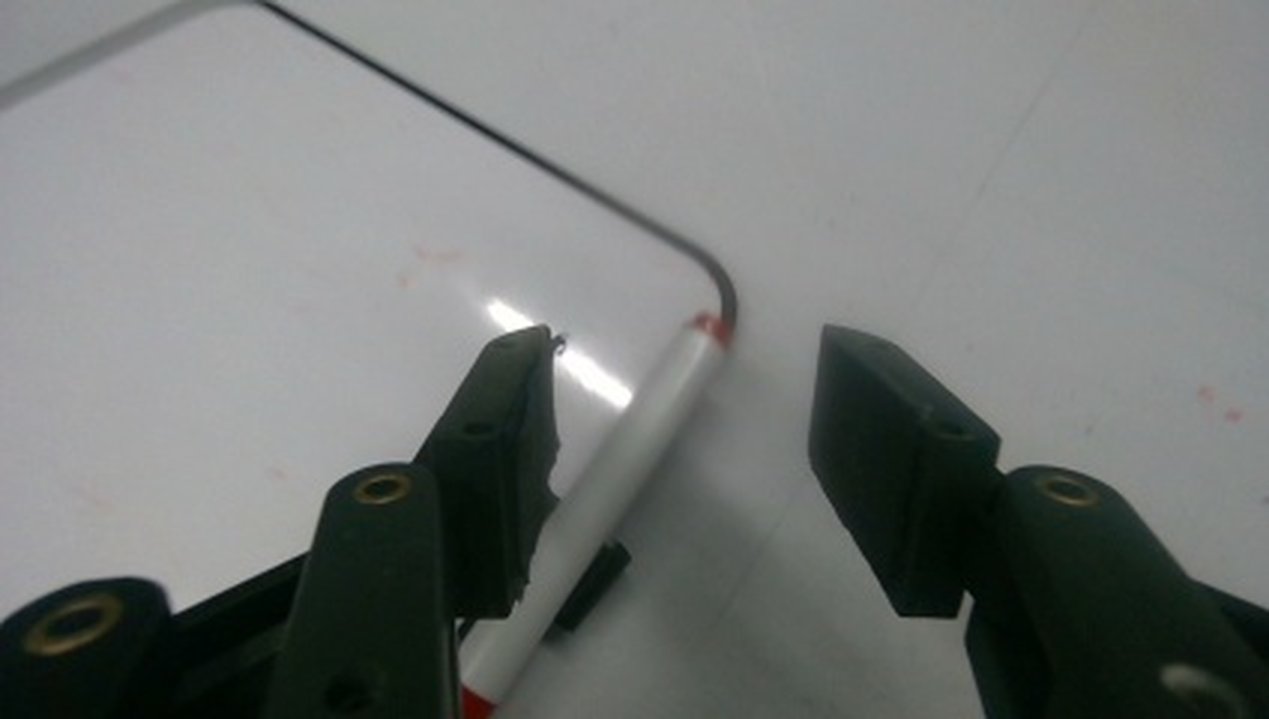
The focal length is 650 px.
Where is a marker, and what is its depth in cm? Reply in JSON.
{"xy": [501, 645], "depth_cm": 10.8}
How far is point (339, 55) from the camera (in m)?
0.198
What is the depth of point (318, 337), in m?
0.143
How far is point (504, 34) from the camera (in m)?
0.208
